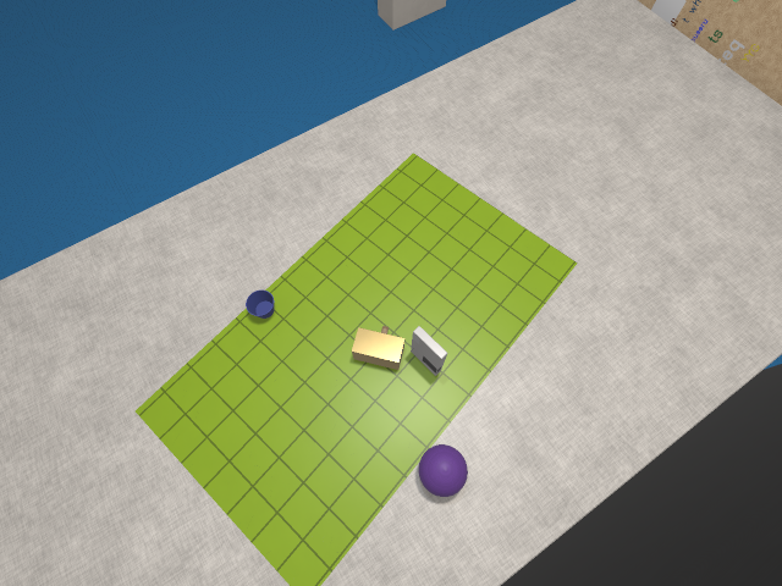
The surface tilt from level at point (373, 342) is 0 degrees.
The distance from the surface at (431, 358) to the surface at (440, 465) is 14 cm.
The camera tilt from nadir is 24 degrees.
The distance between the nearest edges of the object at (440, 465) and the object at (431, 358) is 10 cm.
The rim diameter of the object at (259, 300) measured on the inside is 4 cm.
